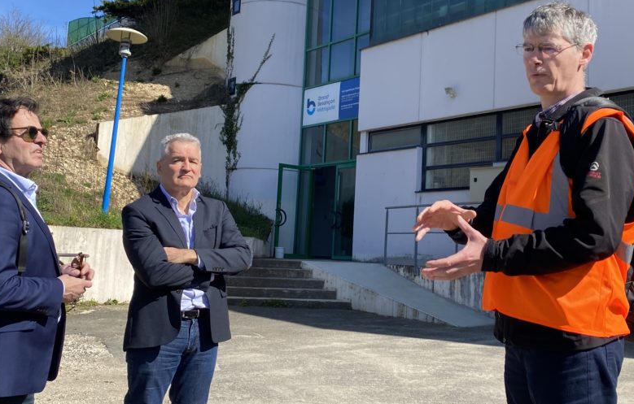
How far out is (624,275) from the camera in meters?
2.23

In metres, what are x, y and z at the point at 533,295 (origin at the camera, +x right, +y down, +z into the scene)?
(0.64, 0.28, 2.18)

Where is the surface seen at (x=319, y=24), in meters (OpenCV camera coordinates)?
(0.07, -4.86, 20.37)

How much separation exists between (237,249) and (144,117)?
64.3 feet

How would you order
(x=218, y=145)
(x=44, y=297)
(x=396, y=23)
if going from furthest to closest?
(x=218, y=145)
(x=396, y=23)
(x=44, y=297)

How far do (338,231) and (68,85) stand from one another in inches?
515

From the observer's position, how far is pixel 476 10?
48.8ft

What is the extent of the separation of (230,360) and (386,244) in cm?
829

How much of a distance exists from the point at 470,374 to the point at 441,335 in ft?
9.71

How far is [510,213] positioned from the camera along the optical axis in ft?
7.66

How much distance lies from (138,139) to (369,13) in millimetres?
8326

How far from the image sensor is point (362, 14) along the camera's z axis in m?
18.8

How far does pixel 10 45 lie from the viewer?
3328 cm

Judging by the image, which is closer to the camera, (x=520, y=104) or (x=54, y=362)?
(x=54, y=362)

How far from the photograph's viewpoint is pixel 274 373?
7.48 metres

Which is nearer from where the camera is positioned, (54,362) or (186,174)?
(54,362)

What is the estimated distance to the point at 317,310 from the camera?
1363cm

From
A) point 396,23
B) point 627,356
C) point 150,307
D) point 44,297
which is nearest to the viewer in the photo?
point 44,297

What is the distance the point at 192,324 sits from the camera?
3604mm

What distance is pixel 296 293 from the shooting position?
14.3 m

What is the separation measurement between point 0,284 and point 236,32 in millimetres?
19463

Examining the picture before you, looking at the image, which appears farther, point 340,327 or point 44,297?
point 340,327

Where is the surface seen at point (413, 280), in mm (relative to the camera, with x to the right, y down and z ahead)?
(1814, 1471, 14002)
